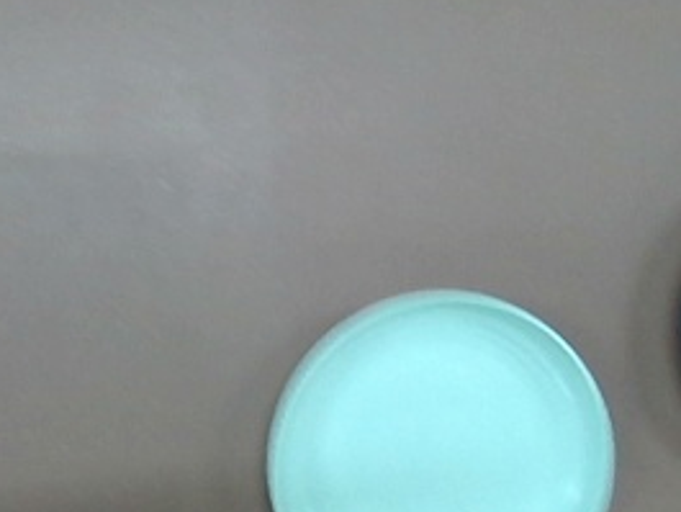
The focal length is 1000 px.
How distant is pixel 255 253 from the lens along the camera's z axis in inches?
23.23

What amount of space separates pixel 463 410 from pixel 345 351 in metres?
0.08

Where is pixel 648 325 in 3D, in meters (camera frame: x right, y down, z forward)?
(0.181, 0.044, 0.635)

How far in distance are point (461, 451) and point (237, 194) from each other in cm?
20.2

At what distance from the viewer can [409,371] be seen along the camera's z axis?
600 millimetres

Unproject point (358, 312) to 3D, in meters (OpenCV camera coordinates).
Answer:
(0.009, 0.034, 0.601)

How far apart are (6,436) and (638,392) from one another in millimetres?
380

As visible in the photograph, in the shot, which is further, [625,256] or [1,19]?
[625,256]

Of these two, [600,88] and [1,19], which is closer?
[1,19]

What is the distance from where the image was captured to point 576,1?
630 mm

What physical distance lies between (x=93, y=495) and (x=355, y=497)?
15.7 centimetres

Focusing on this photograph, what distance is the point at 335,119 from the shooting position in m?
0.60

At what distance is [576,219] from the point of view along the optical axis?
628 mm

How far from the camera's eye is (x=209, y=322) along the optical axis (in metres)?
0.58

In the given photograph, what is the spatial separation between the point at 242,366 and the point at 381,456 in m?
0.10

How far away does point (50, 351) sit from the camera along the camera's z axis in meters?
0.56

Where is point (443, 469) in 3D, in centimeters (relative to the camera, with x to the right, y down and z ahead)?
(6.1, 12.8, 60.4)

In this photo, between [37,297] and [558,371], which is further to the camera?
[558,371]

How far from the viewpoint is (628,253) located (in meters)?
0.63

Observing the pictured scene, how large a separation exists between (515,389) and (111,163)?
271 millimetres

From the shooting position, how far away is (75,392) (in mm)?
567
